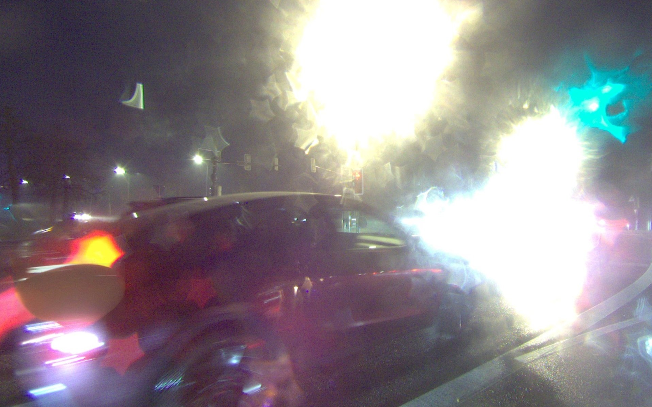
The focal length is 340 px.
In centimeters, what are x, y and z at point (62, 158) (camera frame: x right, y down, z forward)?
(-2112, -348, 2710)

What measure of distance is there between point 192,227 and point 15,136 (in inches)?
1244

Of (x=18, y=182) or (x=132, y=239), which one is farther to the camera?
(x=18, y=182)

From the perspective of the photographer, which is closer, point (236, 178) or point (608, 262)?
point (608, 262)

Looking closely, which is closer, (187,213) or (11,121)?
(187,213)

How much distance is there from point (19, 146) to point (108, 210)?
31595 millimetres

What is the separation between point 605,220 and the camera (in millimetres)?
74436

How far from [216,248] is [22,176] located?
99.1ft

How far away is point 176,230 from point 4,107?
32302mm

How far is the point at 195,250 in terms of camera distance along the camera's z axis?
361cm

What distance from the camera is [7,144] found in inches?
964

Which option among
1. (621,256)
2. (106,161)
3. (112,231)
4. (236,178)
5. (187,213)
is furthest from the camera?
(236,178)

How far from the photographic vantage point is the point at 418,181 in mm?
48384

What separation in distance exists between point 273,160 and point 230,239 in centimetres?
2854

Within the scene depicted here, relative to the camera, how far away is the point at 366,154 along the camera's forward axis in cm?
1722

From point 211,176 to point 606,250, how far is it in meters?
24.0

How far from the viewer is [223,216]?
7.83 ft

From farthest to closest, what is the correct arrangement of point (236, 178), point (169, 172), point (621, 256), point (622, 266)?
point (169, 172), point (236, 178), point (621, 256), point (622, 266)

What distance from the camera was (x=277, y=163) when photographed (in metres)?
32.0

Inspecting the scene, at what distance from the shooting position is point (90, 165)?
109 feet

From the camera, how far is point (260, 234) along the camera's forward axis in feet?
11.9

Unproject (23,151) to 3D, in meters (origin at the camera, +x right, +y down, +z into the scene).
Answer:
(-20.79, -3.44, 23.23)

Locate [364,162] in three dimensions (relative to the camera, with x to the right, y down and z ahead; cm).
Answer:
(198, -202, 1744)
